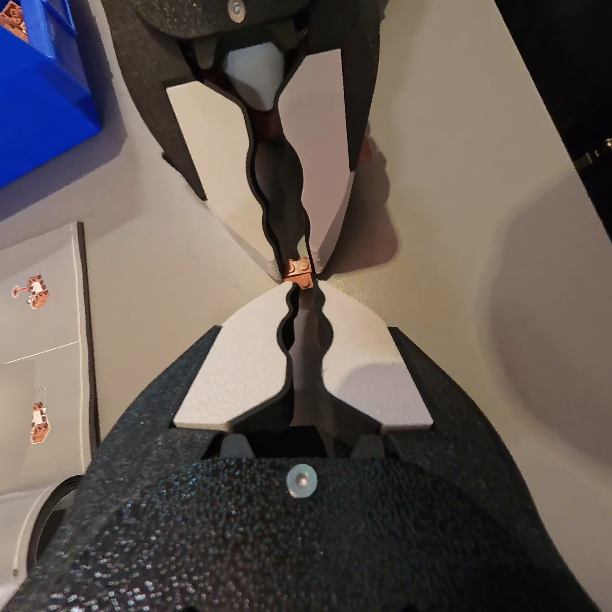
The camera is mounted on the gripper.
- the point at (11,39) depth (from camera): 0.146 m.
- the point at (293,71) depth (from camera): 0.096 m.
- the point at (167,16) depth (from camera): 0.084 m.
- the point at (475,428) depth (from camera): 0.062 m.
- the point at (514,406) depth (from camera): 0.130 m.
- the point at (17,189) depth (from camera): 0.221 m.
